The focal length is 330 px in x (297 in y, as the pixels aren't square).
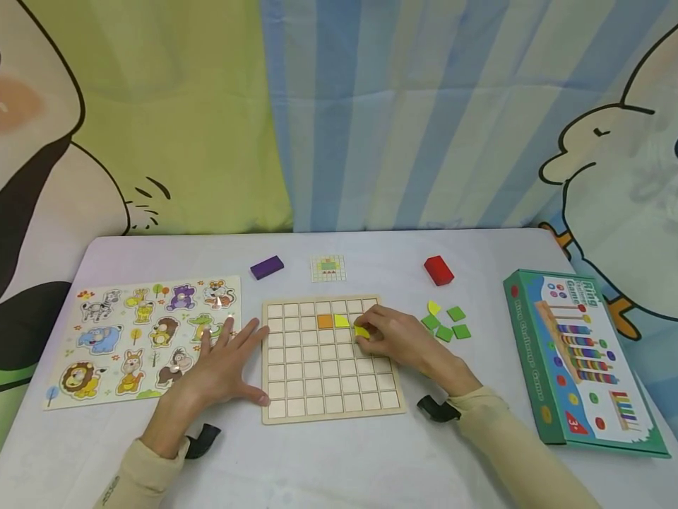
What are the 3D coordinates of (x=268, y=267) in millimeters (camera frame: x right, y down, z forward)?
(-141, 28, 646)

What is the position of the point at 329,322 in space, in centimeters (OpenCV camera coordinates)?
(-1.7, 13.5, 59.2)

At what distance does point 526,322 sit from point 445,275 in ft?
0.519

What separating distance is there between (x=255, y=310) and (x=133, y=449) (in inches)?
10.92

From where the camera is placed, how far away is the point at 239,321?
580mm

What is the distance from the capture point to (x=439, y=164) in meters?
0.618

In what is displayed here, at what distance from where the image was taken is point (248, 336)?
536 mm

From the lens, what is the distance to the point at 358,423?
0.505m

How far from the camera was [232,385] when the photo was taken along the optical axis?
448 millimetres

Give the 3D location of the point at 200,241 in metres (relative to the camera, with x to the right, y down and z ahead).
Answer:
(-0.299, -0.032, 0.694)

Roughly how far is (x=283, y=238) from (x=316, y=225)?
3.09 inches

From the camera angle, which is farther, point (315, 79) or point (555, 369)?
point (555, 369)

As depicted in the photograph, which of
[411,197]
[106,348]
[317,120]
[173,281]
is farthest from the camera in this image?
[411,197]

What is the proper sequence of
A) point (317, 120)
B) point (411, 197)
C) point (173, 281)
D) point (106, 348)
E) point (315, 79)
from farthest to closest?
point (411, 197), point (173, 281), point (106, 348), point (317, 120), point (315, 79)

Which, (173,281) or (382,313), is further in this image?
(173,281)

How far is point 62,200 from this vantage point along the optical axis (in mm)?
529

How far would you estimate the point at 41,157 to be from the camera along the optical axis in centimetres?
47.8

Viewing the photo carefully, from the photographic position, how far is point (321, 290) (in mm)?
635

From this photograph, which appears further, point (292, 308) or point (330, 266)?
point (330, 266)

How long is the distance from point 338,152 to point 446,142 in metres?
0.194

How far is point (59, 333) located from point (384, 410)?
559 mm

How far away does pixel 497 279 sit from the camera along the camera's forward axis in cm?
68.5

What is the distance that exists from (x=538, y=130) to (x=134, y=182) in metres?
0.690
